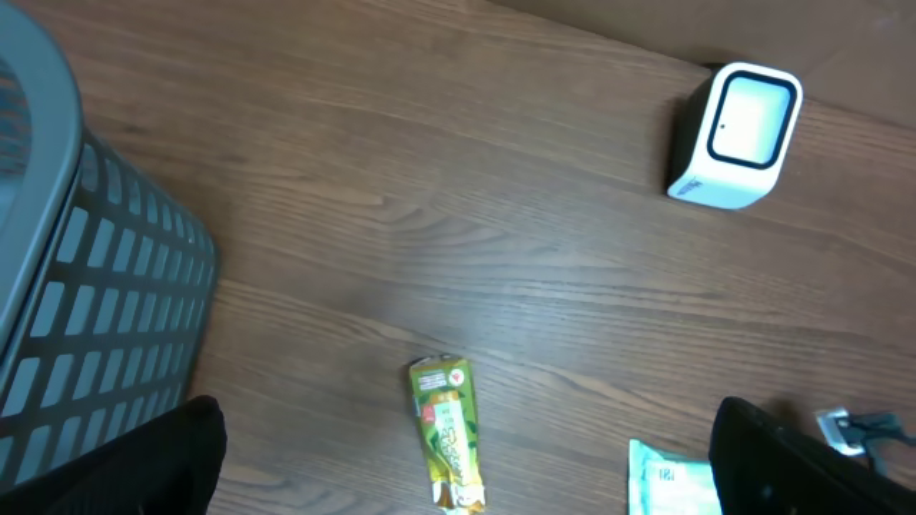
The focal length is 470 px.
The white barcode scanner at (x=736, y=123) and the grey basket at (x=109, y=265) are 20.1 inches apart.
The true width of the white barcode scanner at (x=736, y=123) is 4.2 inches.
